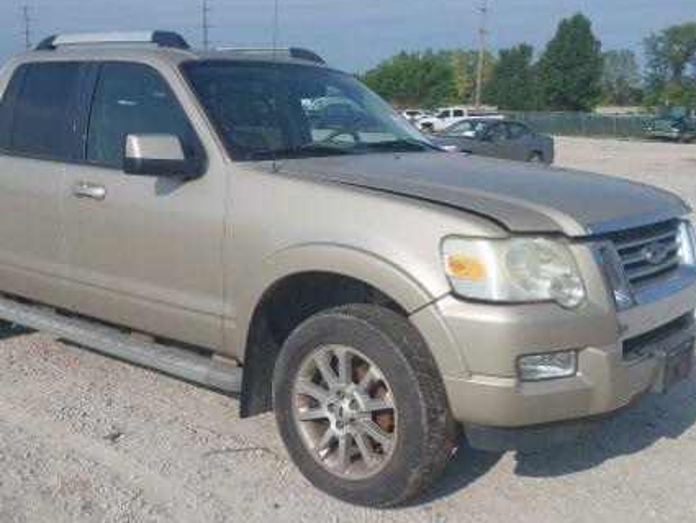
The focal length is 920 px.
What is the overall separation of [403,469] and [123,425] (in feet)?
5.87

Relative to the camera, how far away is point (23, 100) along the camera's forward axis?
216 inches

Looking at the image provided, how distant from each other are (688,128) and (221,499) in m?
52.2

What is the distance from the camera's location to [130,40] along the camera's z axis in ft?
17.5

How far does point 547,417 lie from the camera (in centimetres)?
355

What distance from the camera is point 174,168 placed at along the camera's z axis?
424 centimetres

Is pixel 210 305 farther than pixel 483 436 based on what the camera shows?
Yes

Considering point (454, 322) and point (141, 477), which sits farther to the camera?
point (141, 477)

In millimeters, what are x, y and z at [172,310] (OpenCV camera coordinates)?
(-867, 243, 4555)

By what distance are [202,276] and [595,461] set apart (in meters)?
2.09

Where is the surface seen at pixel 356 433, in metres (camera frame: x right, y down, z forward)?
(0.03, 0.73, 3.89)

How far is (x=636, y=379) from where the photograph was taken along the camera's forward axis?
12.2 ft

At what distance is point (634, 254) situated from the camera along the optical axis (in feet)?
12.8

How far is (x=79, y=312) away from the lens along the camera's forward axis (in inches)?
202

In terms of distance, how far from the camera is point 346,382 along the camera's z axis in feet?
12.7

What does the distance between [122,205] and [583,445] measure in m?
2.63

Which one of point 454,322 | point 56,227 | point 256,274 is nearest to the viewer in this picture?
point 454,322

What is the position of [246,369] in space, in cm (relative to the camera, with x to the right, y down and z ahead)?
(-47, 50, 429)

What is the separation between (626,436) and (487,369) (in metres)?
1.62

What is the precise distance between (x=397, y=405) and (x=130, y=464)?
144 centimetres

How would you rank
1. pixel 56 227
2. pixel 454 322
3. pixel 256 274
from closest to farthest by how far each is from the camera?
pixel 454 322, pixel 256 274, pixel 56 227

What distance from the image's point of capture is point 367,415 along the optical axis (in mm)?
3833

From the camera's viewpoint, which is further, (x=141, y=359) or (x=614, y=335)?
(x=141, y=359)
